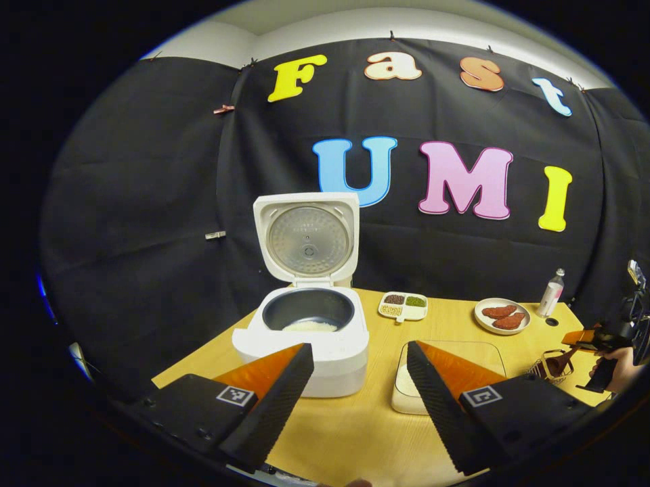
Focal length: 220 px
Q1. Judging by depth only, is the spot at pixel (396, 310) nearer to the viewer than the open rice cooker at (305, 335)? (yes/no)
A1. no

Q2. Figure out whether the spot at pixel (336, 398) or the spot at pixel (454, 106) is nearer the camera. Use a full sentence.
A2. Comparing the spot at pixel (454, 106) and the spot at pixel (336, 398), the smaller distance from the camera belongs to the spot at pixel (336, 398).

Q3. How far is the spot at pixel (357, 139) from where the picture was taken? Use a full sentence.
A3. The photo places the spot at pixel (357, 139) at a depth of 729mm.

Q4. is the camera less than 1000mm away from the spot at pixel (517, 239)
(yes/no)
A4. yes

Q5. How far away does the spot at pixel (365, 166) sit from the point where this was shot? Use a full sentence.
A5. The distance between the lens and the spot at pixel (365, 166) is 747mm.

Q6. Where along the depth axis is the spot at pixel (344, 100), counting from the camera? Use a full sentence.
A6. From where the picture was taken, the spot at pixel (344, 100) is about 691mm away.

